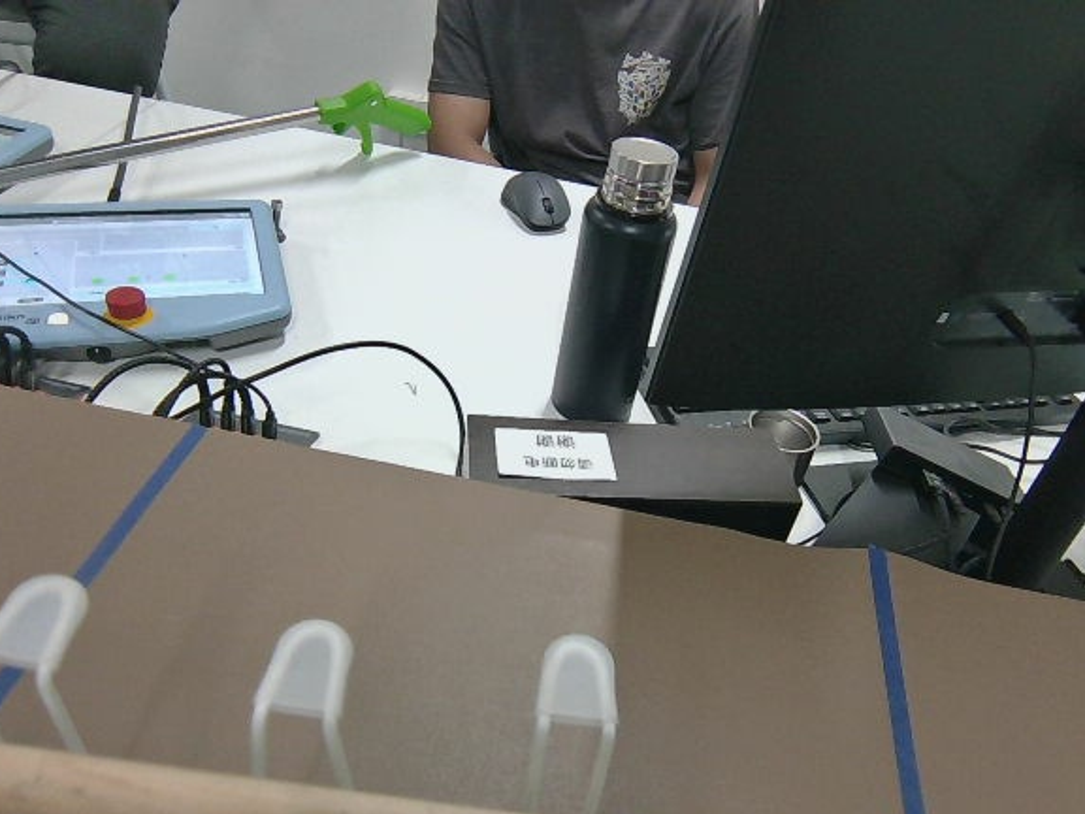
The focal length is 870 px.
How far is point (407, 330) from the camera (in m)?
0.794
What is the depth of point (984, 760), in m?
0.414
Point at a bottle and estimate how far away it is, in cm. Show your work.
Location: (626, 234)
Opposite edges: (574, 270), (658, 290)
Apparent size = √((658 - 574)² + (290 - 270)²) = 86 px
Real size ≈ 6.5 cm
Depth = focal length × real size / apparent size = 870 × 6.5 / 86 = 65.8 cm
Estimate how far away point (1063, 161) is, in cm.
46.9
